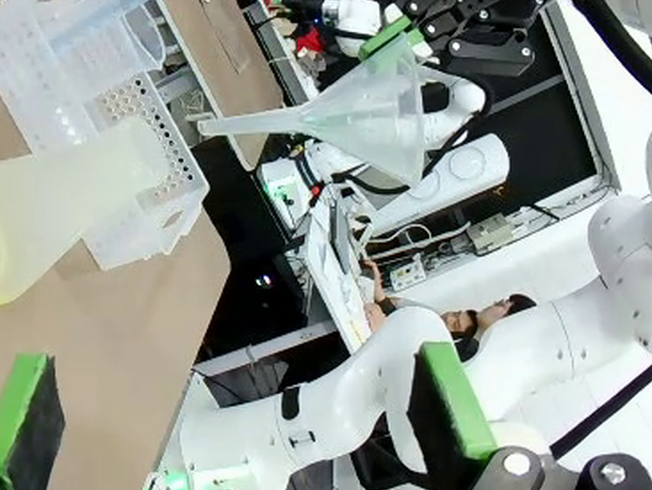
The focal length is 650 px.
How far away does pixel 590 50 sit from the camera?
13.912 ft

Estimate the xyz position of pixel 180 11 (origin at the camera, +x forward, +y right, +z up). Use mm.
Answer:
(1735, -408, 669)

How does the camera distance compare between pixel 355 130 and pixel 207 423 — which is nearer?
pixel 355 130

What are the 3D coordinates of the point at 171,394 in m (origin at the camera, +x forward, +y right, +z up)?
(0.638, -0.154, -0.155)

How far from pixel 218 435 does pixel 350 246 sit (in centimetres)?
175.6

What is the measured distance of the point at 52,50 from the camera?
0.51 m

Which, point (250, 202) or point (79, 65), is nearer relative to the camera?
point (79, 65)

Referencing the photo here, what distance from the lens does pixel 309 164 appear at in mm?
1917

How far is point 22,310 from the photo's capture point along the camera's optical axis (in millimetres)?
459

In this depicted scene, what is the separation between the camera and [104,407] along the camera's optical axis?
513mm

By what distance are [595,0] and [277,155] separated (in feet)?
5.74

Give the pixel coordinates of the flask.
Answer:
(56, 205)

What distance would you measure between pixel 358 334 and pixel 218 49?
1040mm

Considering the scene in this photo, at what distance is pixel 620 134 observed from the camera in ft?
14.82

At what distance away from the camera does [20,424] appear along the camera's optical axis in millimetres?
105

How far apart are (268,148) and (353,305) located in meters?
0.62

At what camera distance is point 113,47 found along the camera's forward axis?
699 millimetres

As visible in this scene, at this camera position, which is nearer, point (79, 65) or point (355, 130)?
point (355, 130)
